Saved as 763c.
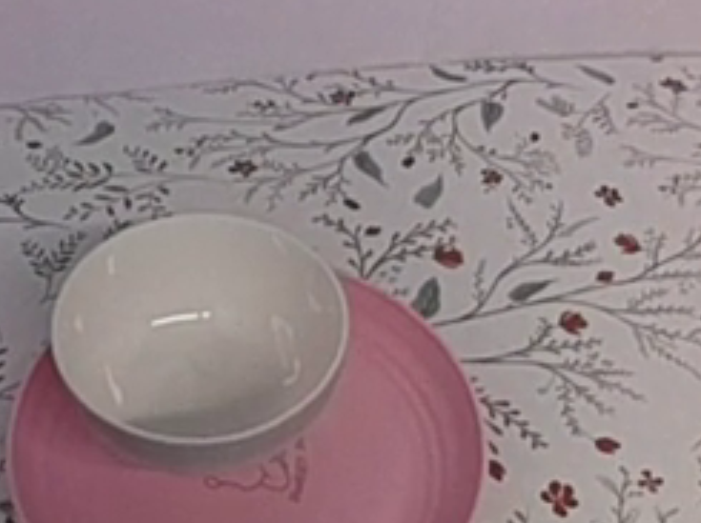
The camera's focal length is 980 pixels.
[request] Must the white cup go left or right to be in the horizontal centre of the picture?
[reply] right
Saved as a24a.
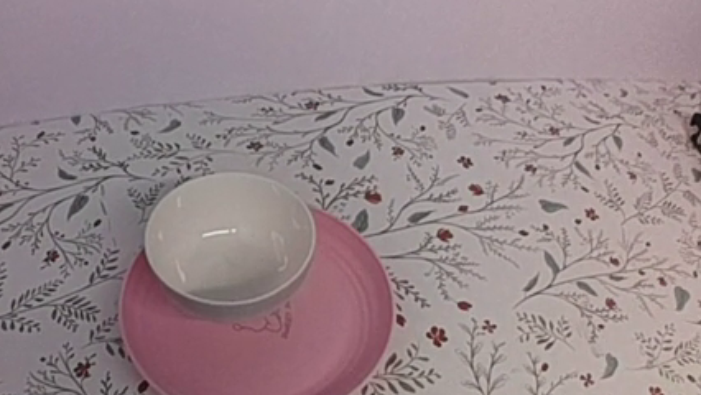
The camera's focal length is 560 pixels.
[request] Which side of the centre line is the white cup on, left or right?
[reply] left
